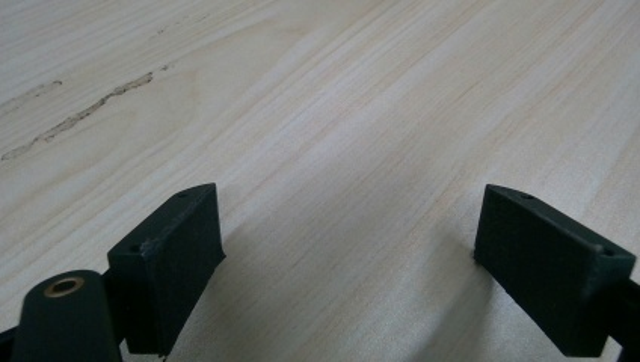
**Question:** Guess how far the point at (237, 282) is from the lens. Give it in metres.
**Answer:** 0.098 metres

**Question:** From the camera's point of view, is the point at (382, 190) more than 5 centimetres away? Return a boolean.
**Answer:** true

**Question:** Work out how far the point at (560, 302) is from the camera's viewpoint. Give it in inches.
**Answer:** 2.7 inches

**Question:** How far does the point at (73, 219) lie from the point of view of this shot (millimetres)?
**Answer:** 107 millimetres

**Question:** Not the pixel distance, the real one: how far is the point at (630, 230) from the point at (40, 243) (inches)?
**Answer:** 7.5 inches

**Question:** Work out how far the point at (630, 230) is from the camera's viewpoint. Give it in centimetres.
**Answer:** 10.5 centimetres

